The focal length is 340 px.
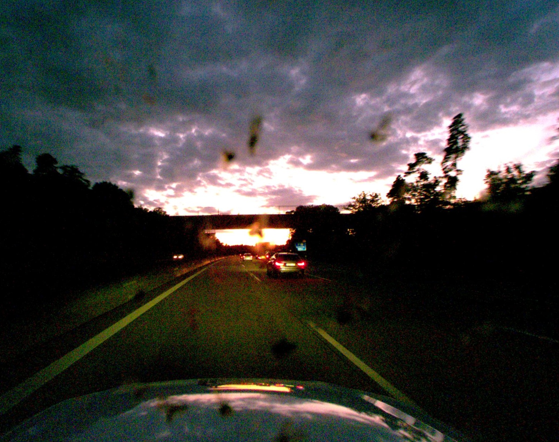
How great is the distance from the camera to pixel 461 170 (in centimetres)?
8809

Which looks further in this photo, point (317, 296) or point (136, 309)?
point (317, 296)

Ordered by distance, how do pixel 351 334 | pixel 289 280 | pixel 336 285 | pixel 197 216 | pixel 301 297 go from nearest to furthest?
pixel 351 334
pixel 301 297
pixel 336 285
pixel 289 280
pixel 197 216

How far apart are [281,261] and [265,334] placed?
12.5 m

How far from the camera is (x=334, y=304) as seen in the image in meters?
9.66

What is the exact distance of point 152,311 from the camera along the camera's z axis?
26.1 feet

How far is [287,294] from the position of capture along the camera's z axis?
38.1 feet

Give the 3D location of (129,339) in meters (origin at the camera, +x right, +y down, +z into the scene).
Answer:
(-2.52, 1.97, 5.26)

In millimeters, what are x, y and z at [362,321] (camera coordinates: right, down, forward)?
(1702, 2071, 7285)

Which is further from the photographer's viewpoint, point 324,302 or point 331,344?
point 324,302

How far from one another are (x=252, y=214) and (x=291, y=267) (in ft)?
85.6

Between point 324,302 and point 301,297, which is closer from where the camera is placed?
point 324,302

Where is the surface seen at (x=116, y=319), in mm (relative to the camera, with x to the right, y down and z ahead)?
(-3597, 2144, 6913)

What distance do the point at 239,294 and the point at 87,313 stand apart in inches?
214

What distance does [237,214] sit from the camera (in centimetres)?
4377

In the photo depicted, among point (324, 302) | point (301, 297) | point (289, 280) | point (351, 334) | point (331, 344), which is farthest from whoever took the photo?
point (289, 280)

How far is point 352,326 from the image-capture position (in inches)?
268

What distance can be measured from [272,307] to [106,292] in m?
4.55

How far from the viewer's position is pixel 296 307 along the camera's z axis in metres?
8.99

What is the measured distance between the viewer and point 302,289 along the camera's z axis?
44.0 feet

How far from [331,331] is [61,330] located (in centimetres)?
506

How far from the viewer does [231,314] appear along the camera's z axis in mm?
7918

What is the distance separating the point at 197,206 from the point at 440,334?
1553 inches
